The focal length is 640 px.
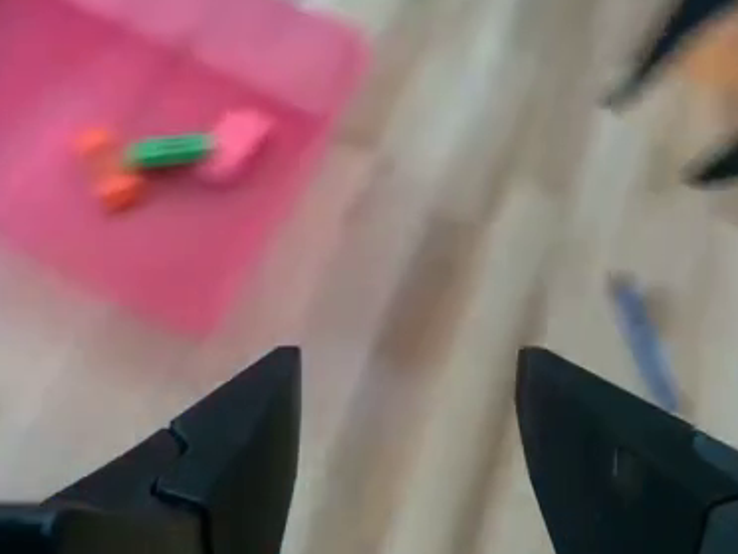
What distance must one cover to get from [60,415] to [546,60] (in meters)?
0.399

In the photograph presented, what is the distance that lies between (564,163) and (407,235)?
130mm

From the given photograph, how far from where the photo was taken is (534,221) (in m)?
0.410

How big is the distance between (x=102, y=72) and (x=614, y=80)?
36.1cm

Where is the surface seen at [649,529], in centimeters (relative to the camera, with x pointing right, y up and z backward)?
(3.0, -2.7, -7.0)

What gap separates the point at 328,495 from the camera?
1.033 ft

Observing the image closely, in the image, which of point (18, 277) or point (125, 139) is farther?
point (125, 139)

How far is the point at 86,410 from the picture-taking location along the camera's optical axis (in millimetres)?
310

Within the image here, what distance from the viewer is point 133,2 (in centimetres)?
40.6

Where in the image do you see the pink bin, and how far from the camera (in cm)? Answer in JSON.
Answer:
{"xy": [62, 124], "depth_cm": 37.3}

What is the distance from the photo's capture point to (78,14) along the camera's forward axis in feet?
1.339

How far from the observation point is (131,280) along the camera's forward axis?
34.1cm

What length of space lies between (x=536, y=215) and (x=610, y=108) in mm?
122

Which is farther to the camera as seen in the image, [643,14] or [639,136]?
[643,14]

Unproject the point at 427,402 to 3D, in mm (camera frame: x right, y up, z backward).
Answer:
(31, -67, -345)

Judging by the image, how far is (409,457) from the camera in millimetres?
331

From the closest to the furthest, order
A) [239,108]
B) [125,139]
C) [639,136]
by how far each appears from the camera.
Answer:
[125,139]
[239,108]
[639,136]

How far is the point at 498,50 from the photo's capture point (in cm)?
47.1
